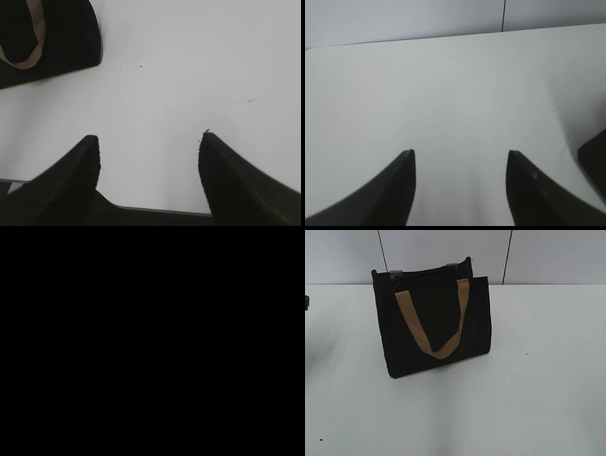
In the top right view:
can u tell if the bag at (594, 157) is left or right of gripper Answer: Right
How much reach is still needed along the approach axis to get level with the bag at (594, 157)? Round it. Answer: ~4 inches
